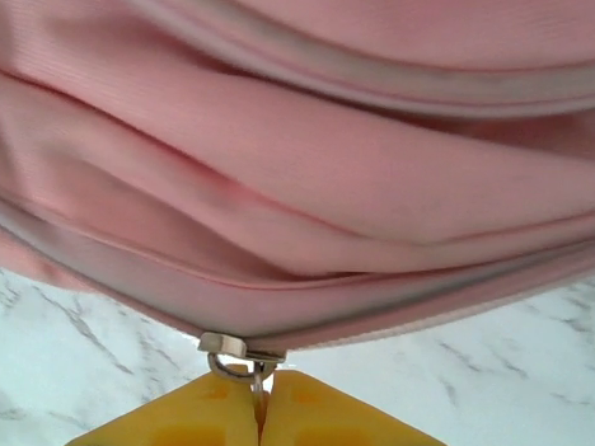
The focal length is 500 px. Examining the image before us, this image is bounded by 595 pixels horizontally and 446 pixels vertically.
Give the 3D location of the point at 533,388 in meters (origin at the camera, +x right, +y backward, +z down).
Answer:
(0.076, -0.170, 0.053)

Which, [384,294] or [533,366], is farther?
[533,366]

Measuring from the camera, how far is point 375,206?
120 millimetres

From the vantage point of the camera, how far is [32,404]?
188mm

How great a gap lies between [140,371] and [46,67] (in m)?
0.111

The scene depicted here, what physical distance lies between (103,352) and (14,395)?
0.146 ft

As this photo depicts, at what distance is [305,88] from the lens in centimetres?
12.1

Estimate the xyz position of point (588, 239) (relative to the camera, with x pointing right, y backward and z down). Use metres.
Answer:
(0.075, -0.135, 0.004)

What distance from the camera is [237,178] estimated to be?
0.120m

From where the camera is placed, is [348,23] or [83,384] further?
[83,384]

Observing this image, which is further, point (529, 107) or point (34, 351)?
point (34, 351)

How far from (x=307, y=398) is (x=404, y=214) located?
5.6 cm

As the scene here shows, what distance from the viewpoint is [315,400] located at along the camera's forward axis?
79 mm

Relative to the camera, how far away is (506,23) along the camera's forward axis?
118mm

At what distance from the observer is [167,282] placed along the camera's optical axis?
116mm

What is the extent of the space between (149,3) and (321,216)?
6.5cm

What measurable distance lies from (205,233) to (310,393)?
5.1 cm

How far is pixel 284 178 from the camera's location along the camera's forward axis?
11.9 cm

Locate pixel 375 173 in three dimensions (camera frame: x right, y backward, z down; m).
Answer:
(0.018, -0.120, -0.012)

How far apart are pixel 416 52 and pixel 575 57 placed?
38mm

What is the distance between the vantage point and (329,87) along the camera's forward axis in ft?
0.396
